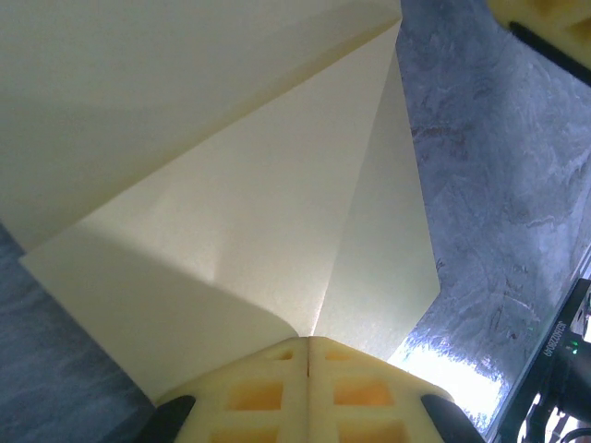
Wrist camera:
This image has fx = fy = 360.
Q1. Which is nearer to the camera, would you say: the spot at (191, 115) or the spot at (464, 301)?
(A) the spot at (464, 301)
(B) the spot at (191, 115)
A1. B

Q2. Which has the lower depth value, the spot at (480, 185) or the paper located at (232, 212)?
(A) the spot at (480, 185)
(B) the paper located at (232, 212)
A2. B

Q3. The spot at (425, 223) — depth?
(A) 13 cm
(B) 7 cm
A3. A

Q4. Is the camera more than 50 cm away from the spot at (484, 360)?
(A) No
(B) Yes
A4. A

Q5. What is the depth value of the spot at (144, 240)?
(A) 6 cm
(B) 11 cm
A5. A

